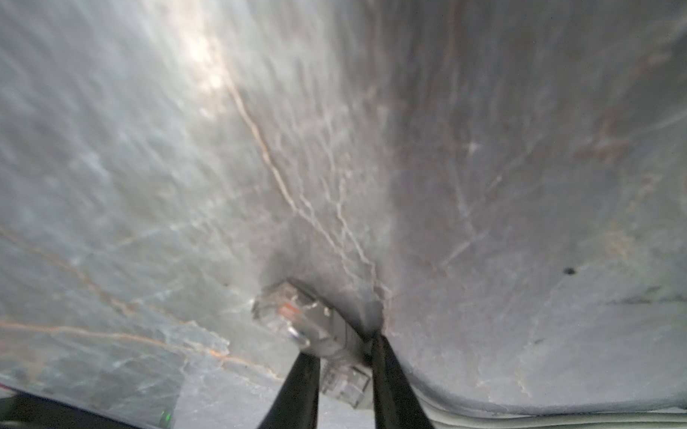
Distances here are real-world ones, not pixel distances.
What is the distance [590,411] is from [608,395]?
2.03 inches

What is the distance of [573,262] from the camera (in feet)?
0.24

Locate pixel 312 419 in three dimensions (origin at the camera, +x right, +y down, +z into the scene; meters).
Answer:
(-0.009, 0.059, 0.079)

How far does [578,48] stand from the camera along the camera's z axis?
0.04 metres

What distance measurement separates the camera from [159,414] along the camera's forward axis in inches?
5.77

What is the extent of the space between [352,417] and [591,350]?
0.14 metres

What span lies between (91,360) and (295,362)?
0.267ft

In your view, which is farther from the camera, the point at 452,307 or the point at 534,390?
the point at 534,390

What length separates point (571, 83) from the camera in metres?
0.04

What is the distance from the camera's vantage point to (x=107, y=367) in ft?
0.33

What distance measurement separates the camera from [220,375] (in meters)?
0.11

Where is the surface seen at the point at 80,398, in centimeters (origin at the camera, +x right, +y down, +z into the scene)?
(-12.2, 8.0, 12.1)

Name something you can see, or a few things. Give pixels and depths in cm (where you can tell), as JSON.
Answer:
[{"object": "grey cable", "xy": [528, 421]}, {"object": "table", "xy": [488, 185], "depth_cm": 5.3}]

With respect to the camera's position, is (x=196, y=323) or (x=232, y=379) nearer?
(x=196, y=323)

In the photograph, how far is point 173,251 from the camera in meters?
0.06

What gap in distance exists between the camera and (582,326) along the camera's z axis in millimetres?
105

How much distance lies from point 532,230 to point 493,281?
2.1cm

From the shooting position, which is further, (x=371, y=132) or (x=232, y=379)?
(x=232, y=379)
